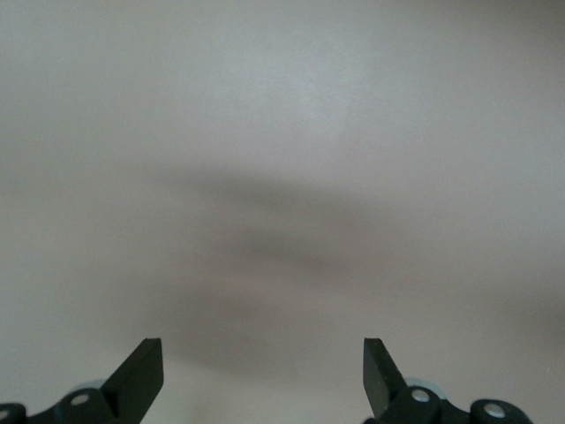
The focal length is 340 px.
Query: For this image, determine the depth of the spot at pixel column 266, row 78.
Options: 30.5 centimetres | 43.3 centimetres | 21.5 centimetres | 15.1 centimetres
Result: 43.3 centimetres
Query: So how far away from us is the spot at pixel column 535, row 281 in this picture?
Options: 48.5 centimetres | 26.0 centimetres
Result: 48.5 centimetres
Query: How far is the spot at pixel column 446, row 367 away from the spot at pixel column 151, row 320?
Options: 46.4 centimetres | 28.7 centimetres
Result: 46.4 centimetres
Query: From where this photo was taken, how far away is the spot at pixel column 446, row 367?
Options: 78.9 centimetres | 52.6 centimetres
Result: 52.6 centimetres
